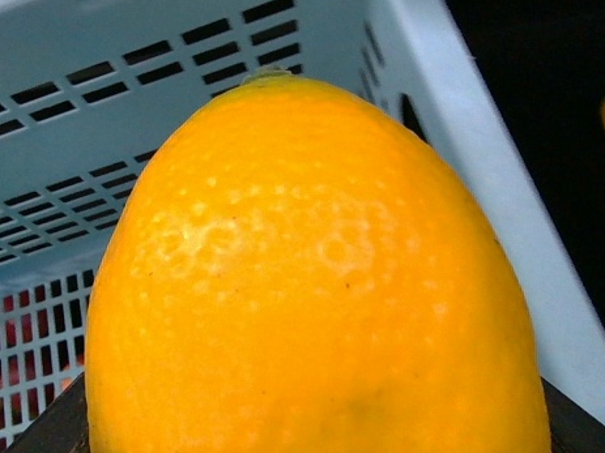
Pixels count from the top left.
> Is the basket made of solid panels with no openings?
No, the basket's sides have rows of slots and its bottom is a grid of holes.
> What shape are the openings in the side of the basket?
They are narrow, elongated slots, roughly rectangular.
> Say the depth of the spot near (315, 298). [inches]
2.3
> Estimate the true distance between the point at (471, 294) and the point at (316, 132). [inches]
1.1
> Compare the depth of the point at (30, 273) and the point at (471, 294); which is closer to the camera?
point at (471, 294)
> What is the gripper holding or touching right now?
It seems to be holding a smooth, yellow-orange fruit right up close to the camera.
